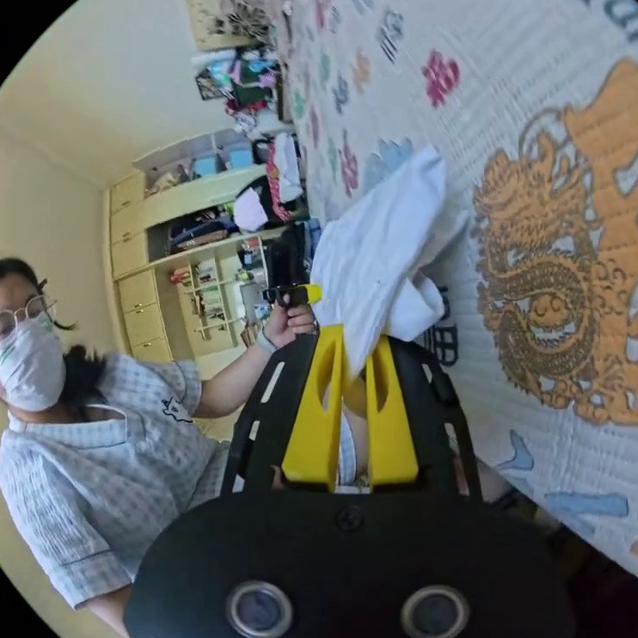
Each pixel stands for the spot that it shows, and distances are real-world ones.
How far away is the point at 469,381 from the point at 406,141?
0.184 metres

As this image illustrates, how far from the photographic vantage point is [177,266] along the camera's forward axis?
223.8 cm

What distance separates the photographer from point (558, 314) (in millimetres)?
68

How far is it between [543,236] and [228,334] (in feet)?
8.551

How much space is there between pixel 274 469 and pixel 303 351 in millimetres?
50

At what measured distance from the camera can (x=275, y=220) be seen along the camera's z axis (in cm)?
156.5

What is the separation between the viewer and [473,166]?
0.315 feet

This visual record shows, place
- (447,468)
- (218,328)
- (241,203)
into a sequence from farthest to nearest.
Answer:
(218,328)
(241,203)
(447,468)

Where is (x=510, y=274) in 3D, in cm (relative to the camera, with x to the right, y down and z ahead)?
(9.2, -2.3, 9.2)

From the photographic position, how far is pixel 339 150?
319 millimetres

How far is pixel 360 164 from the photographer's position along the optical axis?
25.0 cm

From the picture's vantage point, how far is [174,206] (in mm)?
1909

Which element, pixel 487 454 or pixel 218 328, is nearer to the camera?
pixel 487 454

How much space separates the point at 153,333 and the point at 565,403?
2687 millimetres

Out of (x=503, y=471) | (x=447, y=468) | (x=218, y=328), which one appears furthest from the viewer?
(x=218, y=328)

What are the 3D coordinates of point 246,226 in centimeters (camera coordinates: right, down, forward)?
(-50.8, -63.1, 157.0)

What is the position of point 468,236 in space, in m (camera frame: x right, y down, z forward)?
(0.084, -0.049, 0.117)

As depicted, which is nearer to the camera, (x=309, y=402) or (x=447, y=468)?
(x=447, y=468)

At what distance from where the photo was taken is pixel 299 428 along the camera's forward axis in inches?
2.73

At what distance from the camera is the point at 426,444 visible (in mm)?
59

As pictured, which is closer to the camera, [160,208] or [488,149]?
[488,149]

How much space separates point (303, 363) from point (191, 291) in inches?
104.38

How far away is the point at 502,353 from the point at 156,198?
269.3 cm
